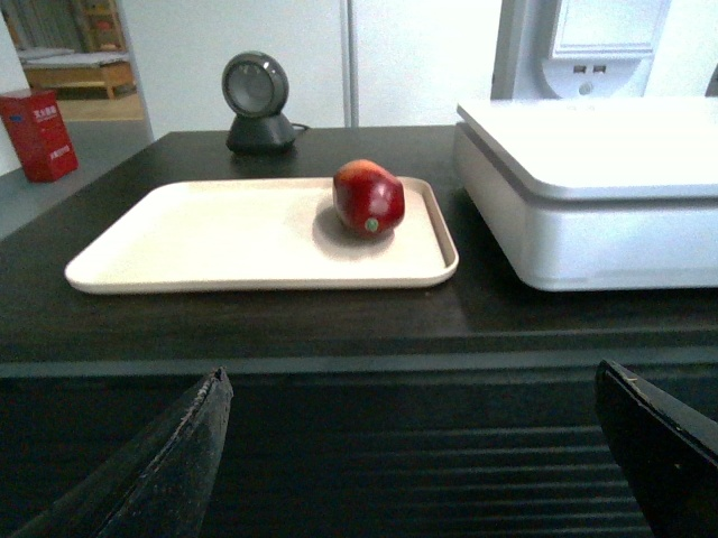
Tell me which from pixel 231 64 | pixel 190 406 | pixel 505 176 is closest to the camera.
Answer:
pixel 190 406

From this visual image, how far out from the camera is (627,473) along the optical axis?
0.089 m

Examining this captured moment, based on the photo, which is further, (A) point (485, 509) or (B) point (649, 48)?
(B) point (649, 48)

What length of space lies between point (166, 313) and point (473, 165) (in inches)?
11.56

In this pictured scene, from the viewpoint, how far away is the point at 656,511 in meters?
0.082

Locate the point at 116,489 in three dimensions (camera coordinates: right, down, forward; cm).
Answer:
(-3.7, 3.1, 6.6)

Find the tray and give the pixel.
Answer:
[169,241]

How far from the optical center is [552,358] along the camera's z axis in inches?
11.82

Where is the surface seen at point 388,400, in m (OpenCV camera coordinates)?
(0.012, 0.084, 0.309)

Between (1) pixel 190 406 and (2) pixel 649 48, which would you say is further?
(2) pixel 649 48

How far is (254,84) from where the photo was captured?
63.9cm

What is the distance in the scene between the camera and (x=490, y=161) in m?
0.375

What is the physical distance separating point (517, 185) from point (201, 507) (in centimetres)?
28.5

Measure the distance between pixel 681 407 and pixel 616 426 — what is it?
1.5cm

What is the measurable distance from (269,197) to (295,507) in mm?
312

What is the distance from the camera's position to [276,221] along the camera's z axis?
44.7 centimetres

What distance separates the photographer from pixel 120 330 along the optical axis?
30.8 cm

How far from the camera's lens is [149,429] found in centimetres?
7.8
